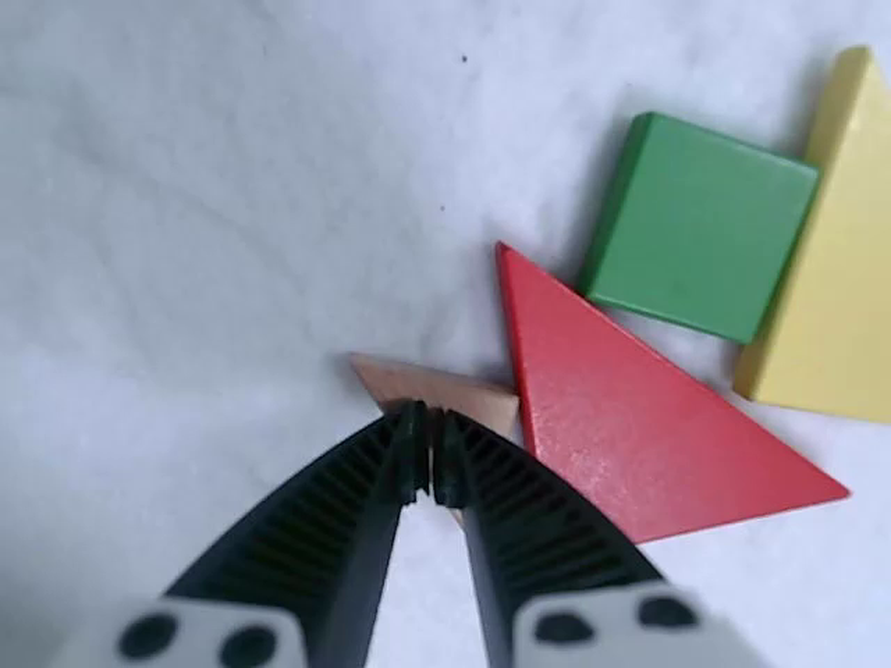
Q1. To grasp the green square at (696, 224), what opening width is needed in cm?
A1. Around 3.5 centimeters

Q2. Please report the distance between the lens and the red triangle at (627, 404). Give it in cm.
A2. Around 12.5 centimeters

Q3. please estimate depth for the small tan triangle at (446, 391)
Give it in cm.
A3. Around 12.3 centimeters

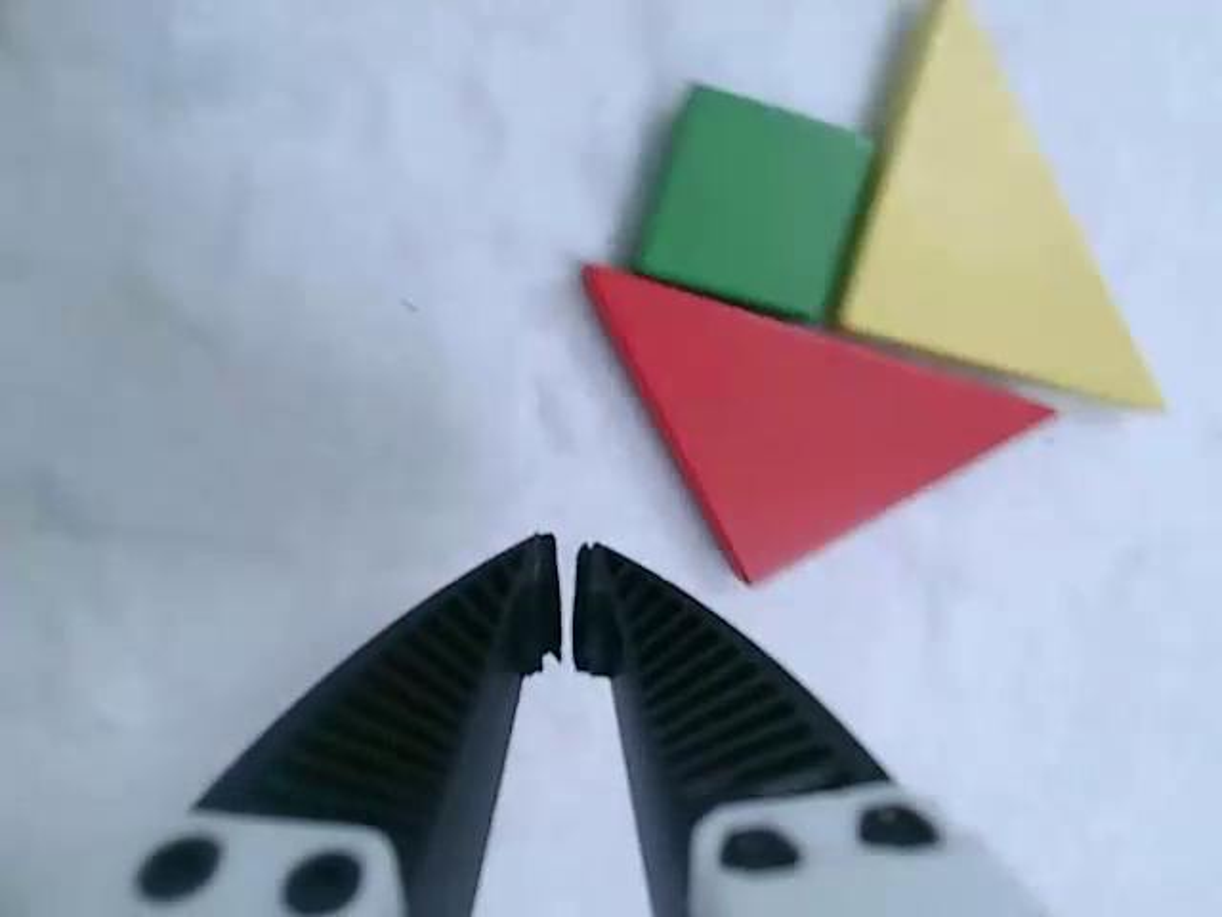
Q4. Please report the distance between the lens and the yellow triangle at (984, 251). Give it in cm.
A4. Around 16.3 centimeters

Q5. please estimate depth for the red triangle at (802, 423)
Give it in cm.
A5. Around 15.9 centimeters

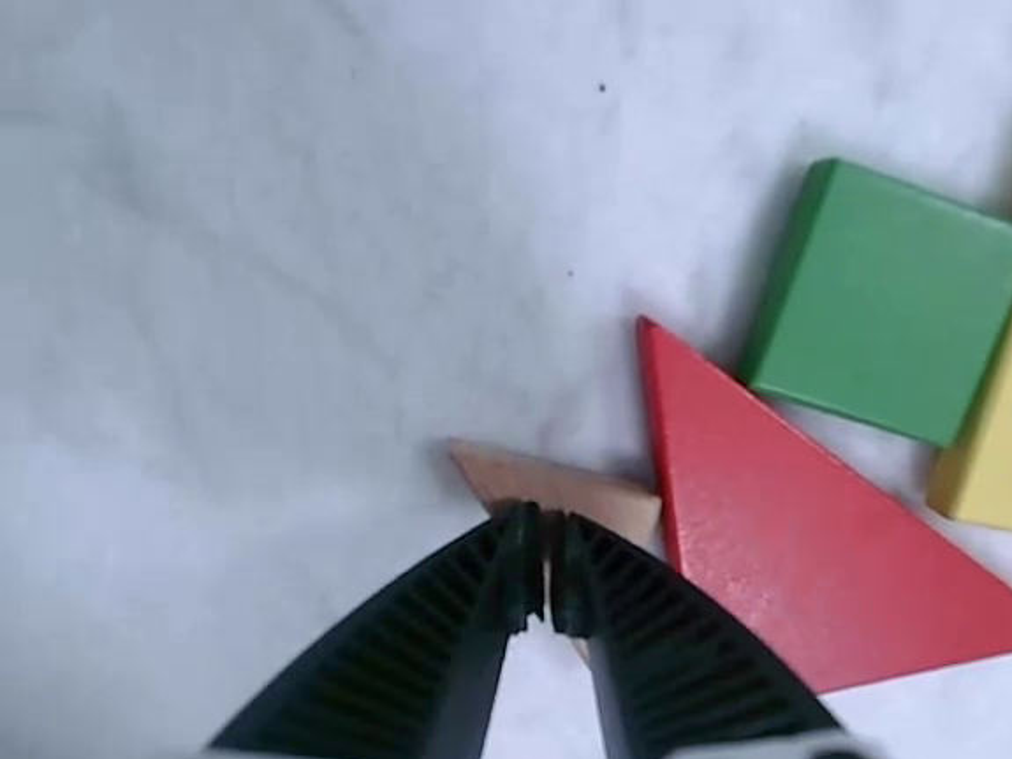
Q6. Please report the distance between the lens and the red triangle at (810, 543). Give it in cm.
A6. Around 12.8 centimeters

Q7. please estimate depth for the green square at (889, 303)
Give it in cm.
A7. Around 11.6 centimeters

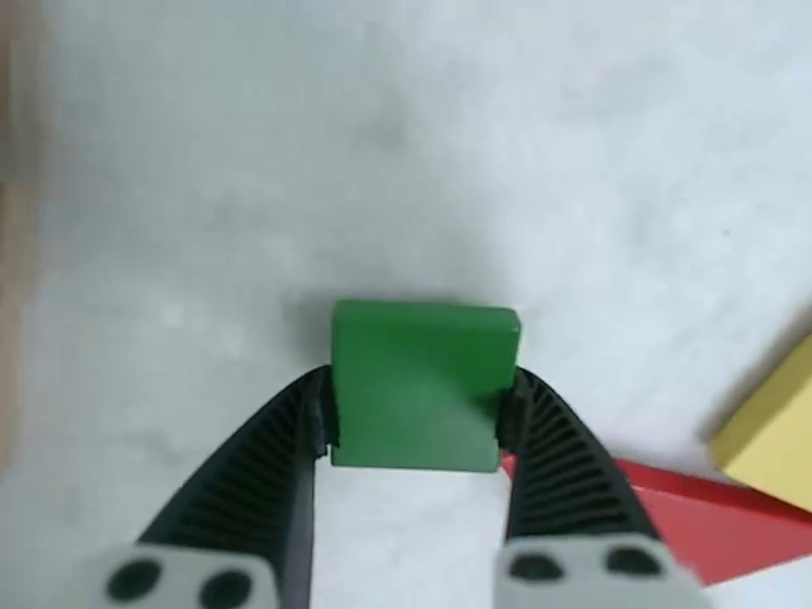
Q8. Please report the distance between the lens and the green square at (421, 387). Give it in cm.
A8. Around 11.8 centimeters

